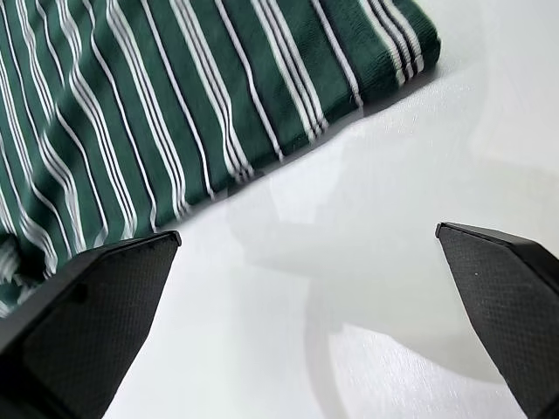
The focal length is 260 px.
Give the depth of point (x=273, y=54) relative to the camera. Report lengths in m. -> 0.134 m
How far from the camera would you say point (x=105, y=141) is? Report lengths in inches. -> 7.6 in
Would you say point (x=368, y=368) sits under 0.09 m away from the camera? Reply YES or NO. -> NO
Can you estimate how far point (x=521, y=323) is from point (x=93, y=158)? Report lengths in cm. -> 25.5 cm
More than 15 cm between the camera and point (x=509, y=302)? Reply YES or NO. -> NO
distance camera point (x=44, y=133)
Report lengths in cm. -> 20.5 cm
